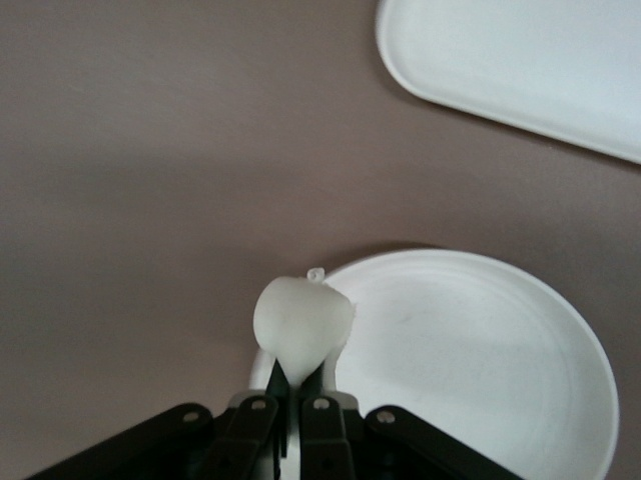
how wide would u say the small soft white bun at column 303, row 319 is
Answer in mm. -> 37 millimetres
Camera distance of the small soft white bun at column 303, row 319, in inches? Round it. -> 6 inches
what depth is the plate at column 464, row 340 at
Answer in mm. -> 228 millimetres
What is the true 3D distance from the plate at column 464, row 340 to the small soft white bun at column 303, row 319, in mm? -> 122 millimetres
